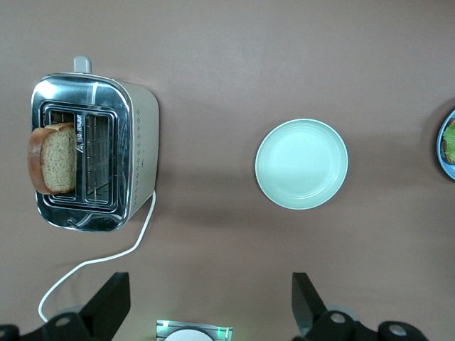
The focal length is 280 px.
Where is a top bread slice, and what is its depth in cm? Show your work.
Pixel: (52, 155)
Edge pixels: (52, 124), (52, 194)
Apparent span = 194 − 124 = 70 px
True span ≈ 10.3 cm
Distance = focal length × true span / apparent span = 280 × 10.3 / 70 = 41.2 cm
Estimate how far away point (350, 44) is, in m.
0.56
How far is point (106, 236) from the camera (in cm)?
65.3
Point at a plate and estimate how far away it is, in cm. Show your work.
Pixel: (302, 155)
Edge pixels: (255, 164), (348, 164)
Apparent span = 348 − 255 = 93 px
True span ≈ 20.0 cm
Distance = focal length × true span / apparent span = 280 × 20.0 / 93 = 60.2 cm
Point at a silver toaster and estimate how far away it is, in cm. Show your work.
Pixel: (112, 114)
Edge pixels: (95, 75), (95, 231)
Apparent span = 231 − 75 = 156 px
True span ≈ 24.5 cm
Distance = focal length × true span / apparent span = 280 × 24.5 / 156 = 44.0 cm
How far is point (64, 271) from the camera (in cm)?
67.4
